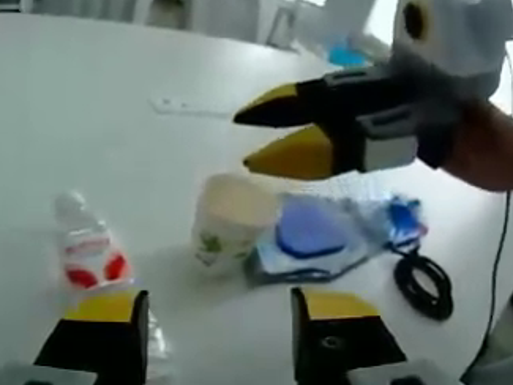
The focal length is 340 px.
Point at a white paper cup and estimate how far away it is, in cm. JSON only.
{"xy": [235, 209], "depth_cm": 28.2}
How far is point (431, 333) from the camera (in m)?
0.298
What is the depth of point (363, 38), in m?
2.652
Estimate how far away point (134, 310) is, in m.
0.091
